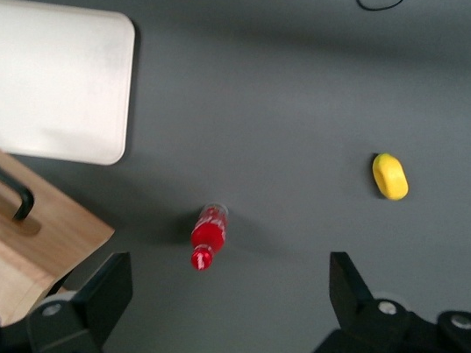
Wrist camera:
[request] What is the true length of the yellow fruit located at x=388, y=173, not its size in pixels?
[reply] 8.6cm
